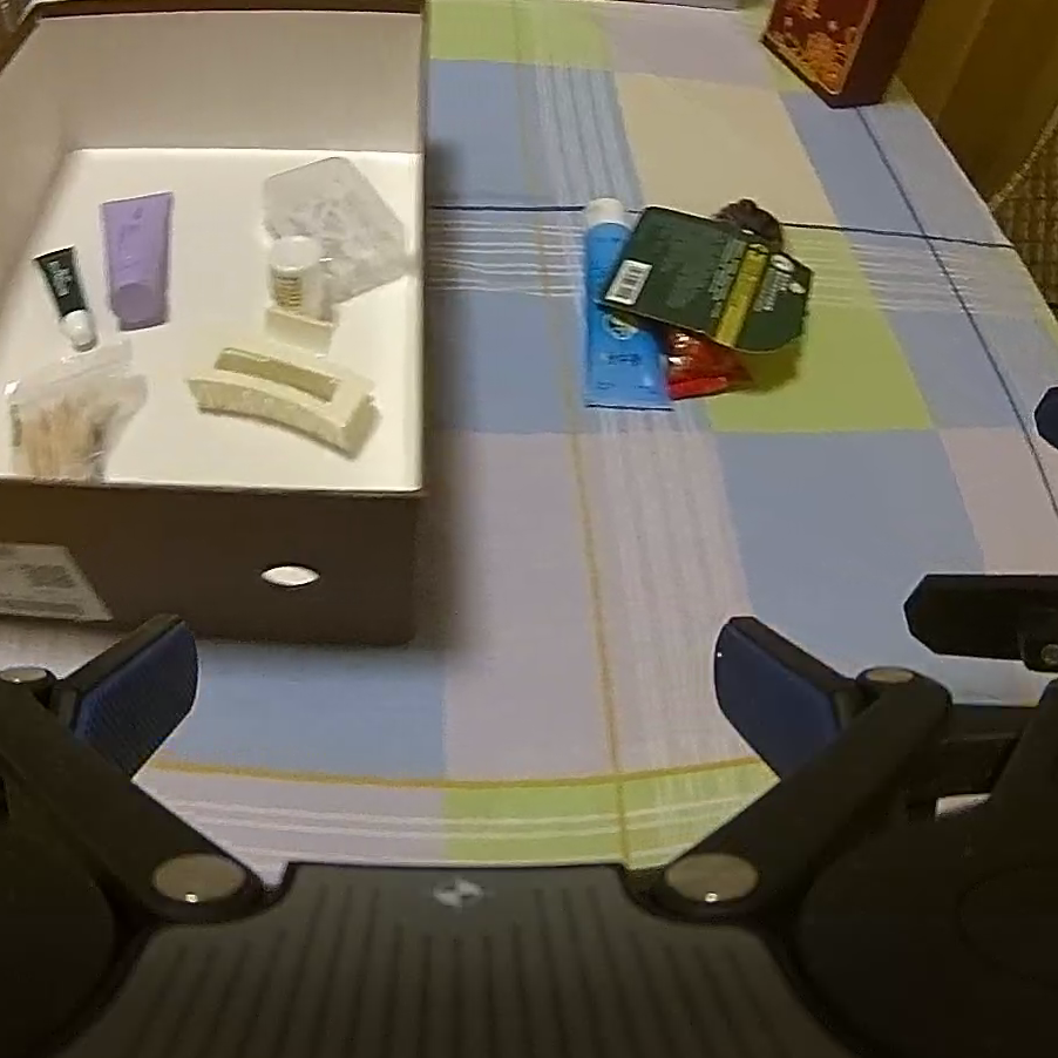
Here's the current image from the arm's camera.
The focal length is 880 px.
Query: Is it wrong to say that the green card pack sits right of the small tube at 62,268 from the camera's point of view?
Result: no
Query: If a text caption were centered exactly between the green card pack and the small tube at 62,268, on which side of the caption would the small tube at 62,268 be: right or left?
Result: left
